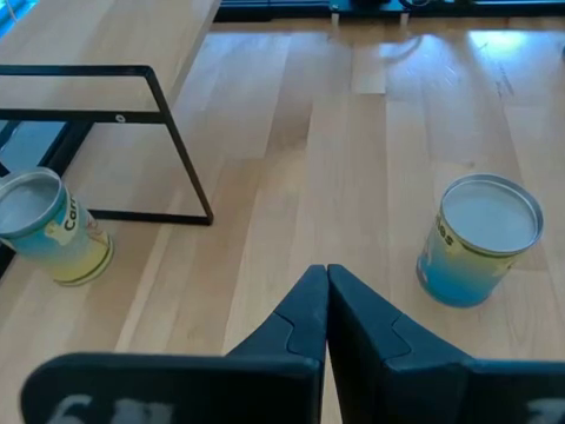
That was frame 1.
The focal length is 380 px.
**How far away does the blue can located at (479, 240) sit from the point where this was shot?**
10 in

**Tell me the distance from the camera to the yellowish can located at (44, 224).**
12 in

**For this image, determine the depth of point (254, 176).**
17 in

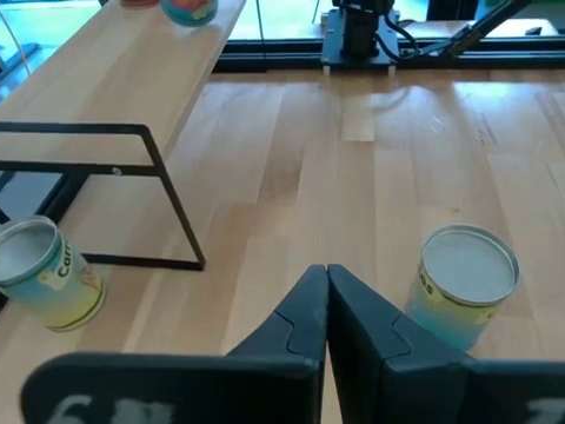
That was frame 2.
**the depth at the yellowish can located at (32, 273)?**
12 in

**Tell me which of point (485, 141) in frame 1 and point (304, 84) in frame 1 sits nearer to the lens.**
Point (485, 141) in frame 1

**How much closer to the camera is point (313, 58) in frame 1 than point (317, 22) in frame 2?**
7 in

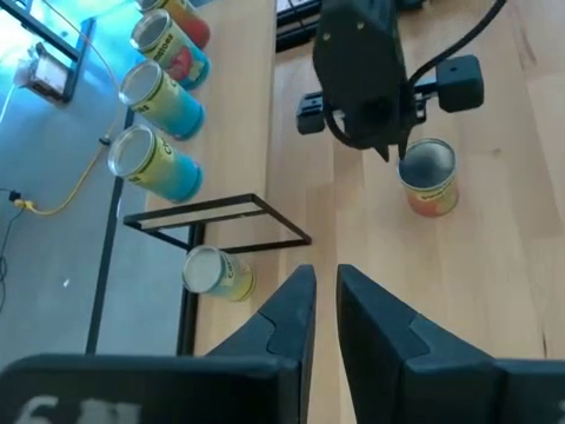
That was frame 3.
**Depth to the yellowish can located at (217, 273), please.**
21 in

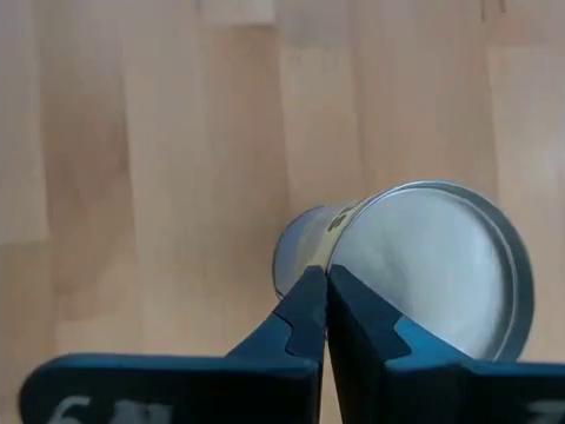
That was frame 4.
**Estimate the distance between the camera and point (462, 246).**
5 in

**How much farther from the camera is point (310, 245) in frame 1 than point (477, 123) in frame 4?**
5 in

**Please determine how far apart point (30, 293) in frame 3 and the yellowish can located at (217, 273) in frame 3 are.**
83 in

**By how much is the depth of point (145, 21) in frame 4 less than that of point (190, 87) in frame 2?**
5 in

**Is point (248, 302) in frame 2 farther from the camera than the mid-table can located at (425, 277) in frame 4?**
Yes

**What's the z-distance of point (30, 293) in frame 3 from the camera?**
84 in

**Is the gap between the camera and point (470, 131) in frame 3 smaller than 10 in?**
No

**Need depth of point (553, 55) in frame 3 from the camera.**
20 in

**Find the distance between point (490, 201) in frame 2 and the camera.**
17 in

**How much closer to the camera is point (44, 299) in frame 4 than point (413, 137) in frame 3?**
14 in

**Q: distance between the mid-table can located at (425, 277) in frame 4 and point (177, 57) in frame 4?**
8 in

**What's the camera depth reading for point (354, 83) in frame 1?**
20 in

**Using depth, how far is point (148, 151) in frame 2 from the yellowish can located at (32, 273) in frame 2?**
6 in

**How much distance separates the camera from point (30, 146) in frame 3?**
106 in

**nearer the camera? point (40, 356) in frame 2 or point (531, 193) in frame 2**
Point (40, 356) in frame 2

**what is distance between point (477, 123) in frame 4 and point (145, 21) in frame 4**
9 in

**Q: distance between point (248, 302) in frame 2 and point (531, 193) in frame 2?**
14 in

